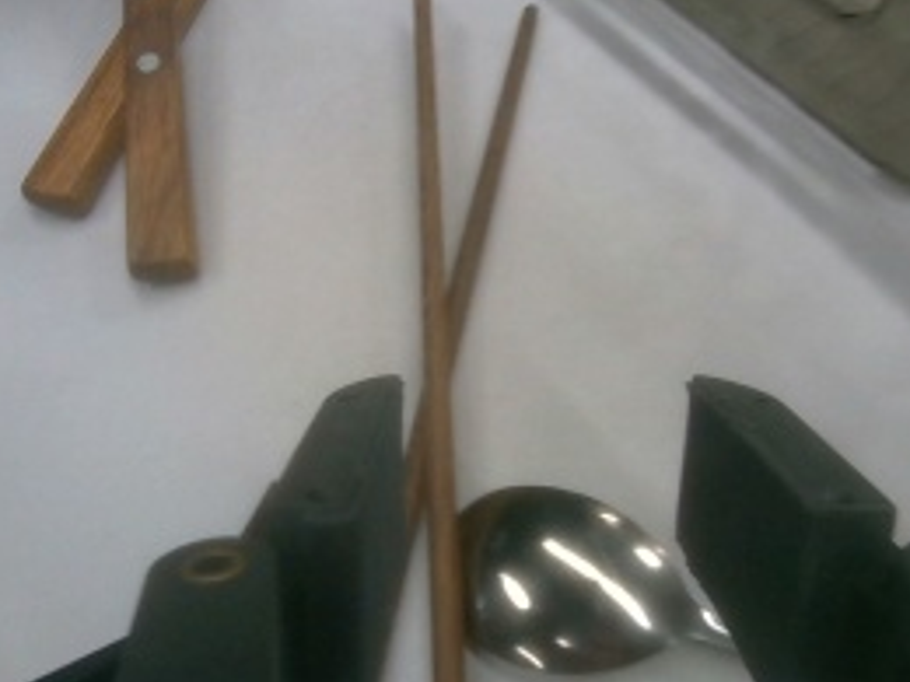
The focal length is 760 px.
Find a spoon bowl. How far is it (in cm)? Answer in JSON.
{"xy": [572, 582], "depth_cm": 15.9}
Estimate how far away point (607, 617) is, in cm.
15.6
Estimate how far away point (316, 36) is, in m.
0.228
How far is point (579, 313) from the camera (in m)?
0.186
